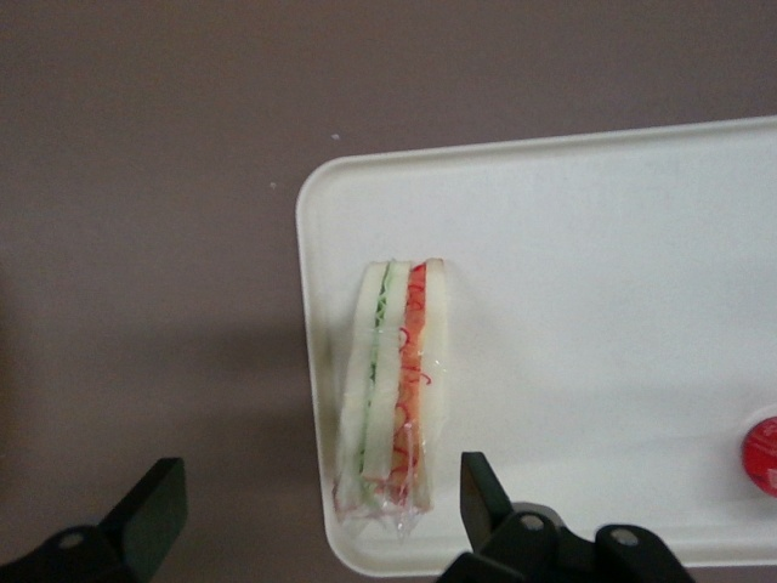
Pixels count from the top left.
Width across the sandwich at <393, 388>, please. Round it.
about 5 centimetres

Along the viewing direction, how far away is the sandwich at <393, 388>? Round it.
about 24 centimetres

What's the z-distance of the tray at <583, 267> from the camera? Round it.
about 29 centimetres

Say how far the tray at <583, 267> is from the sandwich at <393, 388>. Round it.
about 14 centimetres

